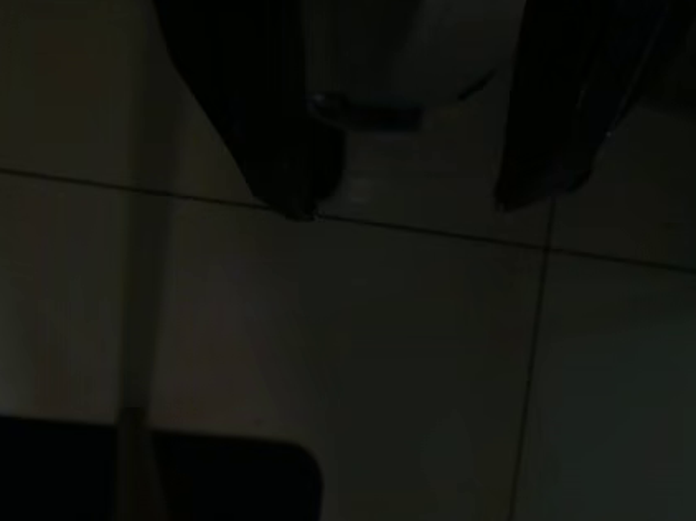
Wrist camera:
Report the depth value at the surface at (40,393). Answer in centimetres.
The distance between the lens and the surface at (40,393) is 62.2 centimetres.

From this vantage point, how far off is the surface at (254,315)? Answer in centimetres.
The surface at (254,315) is at a depth of 64.8 centimetres.

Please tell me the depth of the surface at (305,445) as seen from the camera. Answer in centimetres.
Measured from the camera, the surface at (305,445) is 65.2 centimetres away.

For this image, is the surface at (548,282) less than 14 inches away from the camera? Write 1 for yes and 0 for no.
0

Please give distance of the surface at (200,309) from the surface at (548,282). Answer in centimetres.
A string stretched from the surface at (200,309) to the surface at (548,282) would measure 36.0 centimetres.

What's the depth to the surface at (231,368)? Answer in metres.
Looking through the camera, the surface at (231,368) is about 0.644 metres away.

